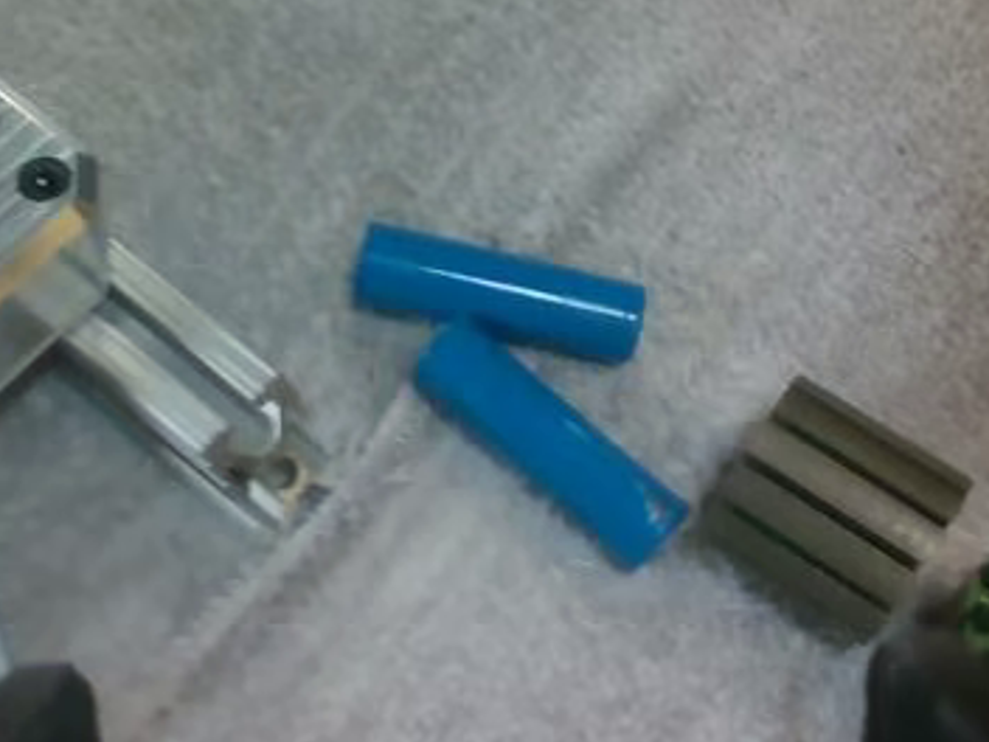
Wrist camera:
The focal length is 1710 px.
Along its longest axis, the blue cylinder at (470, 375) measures 6 cm.
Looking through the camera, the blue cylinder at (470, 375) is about 36 cm away.
